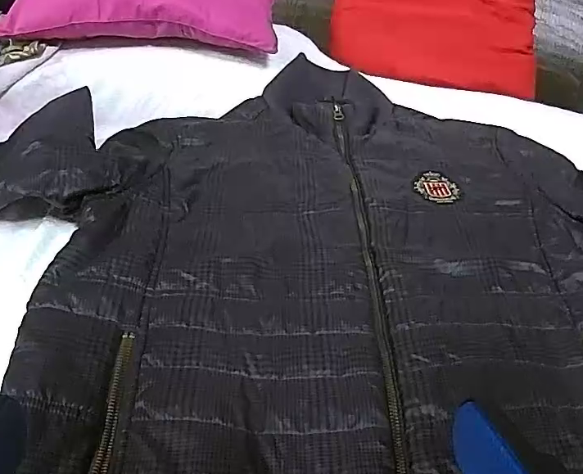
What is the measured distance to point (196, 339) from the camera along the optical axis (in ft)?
1.066

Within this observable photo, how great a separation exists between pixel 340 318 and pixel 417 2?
0.693 meters

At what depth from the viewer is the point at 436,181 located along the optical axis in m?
0.502

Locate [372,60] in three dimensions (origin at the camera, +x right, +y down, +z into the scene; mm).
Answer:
(141, -296, 805)

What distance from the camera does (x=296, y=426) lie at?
27.8cm

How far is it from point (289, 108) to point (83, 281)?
364 mm

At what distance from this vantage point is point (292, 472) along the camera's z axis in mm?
255

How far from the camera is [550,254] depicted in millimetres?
414

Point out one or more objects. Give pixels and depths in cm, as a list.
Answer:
- dark jacket (322, 345): 32.7 cm

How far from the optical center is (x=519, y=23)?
805 millimetres

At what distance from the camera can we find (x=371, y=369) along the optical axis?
31.1 cm

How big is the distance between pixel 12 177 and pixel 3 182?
0.037ft

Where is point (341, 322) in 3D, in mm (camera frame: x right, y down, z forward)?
(35, 58, 344)

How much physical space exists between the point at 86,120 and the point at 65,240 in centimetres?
12.9

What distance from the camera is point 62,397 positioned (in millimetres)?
269

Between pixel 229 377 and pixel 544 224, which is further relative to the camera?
pixel 544 224

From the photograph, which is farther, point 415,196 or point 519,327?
point 415,196

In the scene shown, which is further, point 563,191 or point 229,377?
point 563,191
